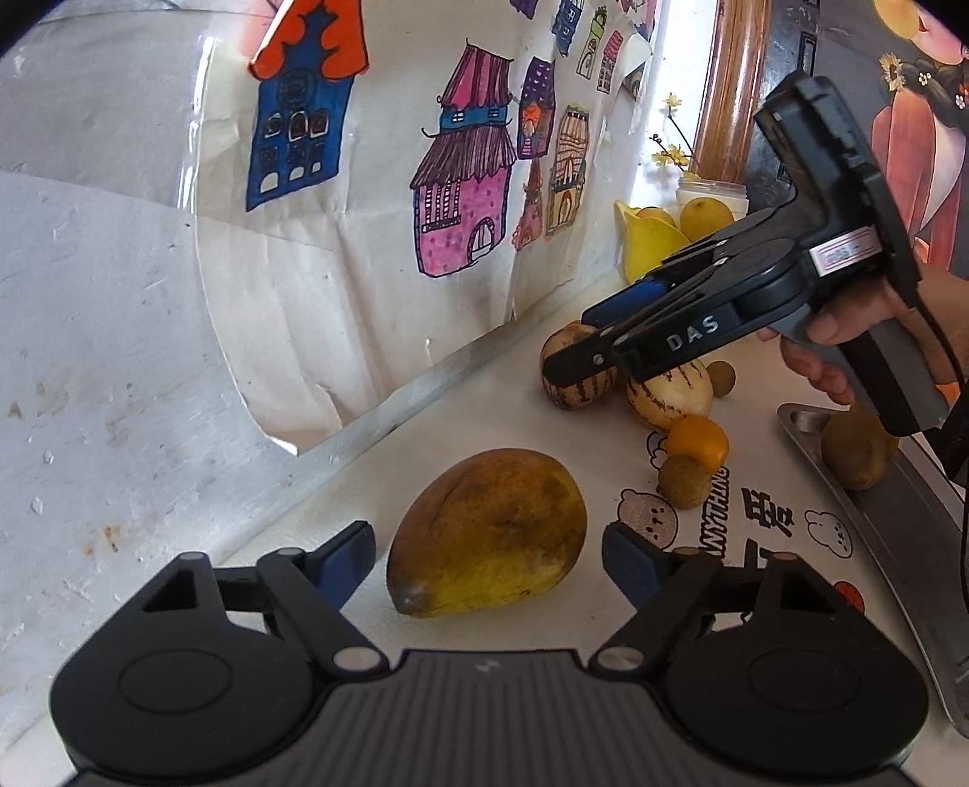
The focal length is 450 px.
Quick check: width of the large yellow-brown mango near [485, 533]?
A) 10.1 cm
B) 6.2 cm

B) 6.2 cm

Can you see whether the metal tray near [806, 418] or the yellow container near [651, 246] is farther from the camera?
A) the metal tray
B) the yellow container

B) the yellow container

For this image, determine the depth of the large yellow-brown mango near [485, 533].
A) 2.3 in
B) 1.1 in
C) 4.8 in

C) 4.8 in

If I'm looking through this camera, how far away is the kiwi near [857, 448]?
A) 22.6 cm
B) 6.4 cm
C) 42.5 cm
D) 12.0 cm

A) 22.6 cm

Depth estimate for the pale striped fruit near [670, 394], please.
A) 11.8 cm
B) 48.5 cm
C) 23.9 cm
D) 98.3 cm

C) 23.9 cm

